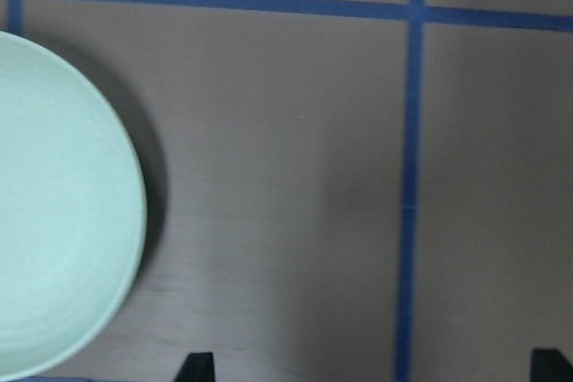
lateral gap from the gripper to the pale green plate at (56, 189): left by 7 inches
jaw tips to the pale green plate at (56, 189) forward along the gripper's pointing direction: 6 inches
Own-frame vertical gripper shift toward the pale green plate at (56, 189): up
